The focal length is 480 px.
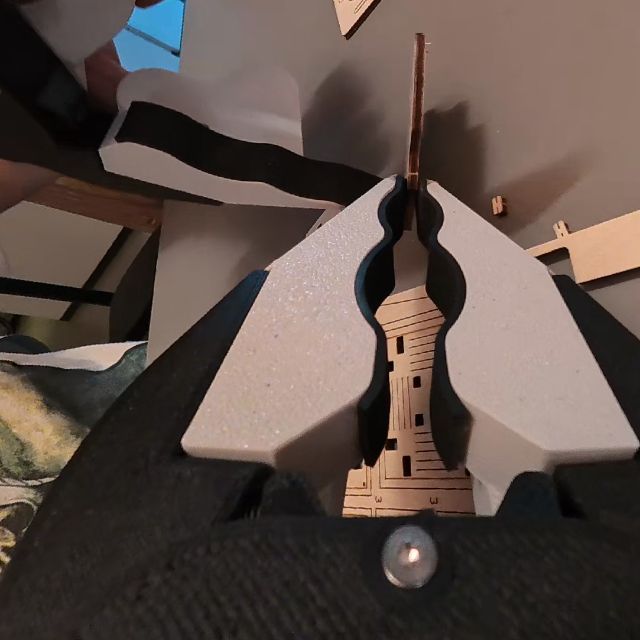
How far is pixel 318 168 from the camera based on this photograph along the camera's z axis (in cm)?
16.6

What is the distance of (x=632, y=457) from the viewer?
0.062 meters

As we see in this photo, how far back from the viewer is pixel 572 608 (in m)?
0.049

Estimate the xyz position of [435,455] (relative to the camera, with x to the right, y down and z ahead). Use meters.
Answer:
(0.035, 0.037, 0.143)

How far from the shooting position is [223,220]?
0.327m

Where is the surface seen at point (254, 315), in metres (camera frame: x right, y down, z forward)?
(-0.011, -0.002, 0.090)

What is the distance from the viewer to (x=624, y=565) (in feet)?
0.163

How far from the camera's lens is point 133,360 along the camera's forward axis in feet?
1.468

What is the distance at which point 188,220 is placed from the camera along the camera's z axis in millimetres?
384

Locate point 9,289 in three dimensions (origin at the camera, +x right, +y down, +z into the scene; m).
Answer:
(-0.506, -0.069, 0.921)

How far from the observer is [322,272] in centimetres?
9.6

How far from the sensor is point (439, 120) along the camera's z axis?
0.168 metres
